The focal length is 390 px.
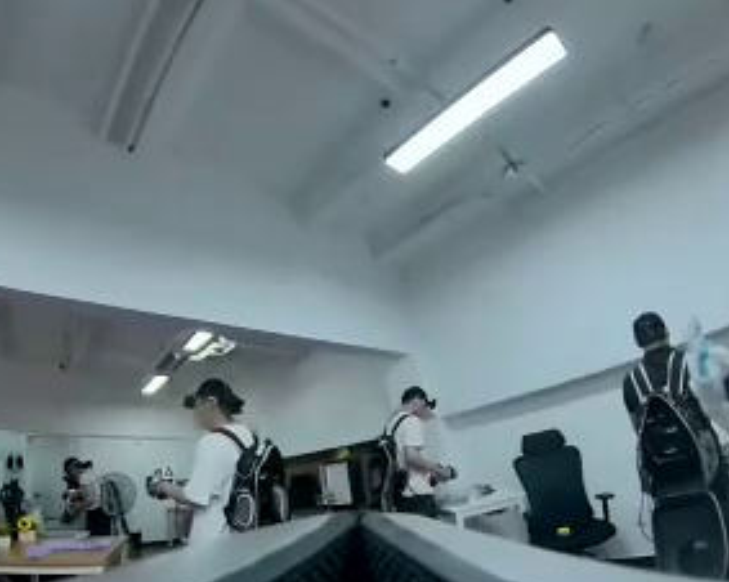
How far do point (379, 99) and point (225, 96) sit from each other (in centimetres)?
105.5

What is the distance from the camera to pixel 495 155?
3035 millimetres

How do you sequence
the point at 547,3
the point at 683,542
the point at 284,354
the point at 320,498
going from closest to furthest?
the point at 683,542
the point at 547,3
the point at 320,498
the point at 284,354

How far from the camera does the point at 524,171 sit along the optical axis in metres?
2.82

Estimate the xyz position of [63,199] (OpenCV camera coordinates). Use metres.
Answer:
(-1.861, -0.603, 2.038)

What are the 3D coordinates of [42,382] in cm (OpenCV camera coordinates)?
(-453.5, 121.4, 441.7)

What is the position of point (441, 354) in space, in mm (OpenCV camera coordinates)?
(740, 598, 3636)

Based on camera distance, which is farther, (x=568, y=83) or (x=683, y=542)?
(x=568, y=83)

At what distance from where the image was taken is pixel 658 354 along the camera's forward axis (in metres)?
1.59

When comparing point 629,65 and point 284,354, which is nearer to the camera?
point 629,65

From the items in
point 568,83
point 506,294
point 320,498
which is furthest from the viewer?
point 320,498

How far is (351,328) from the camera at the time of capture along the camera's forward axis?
10.915ft

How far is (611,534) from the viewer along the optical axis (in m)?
1.96

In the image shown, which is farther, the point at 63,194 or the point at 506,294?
the point at 506,294

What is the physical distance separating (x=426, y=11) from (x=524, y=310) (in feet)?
7.64

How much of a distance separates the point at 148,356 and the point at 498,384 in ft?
15.41

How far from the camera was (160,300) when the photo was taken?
2.26 m

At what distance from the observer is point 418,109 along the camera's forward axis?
272.2 centimetres

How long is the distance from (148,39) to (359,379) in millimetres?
3694

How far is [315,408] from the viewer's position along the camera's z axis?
15.597 feet

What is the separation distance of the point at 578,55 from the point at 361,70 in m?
1.48

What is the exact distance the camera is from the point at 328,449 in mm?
4435

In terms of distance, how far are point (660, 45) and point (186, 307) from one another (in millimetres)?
3728
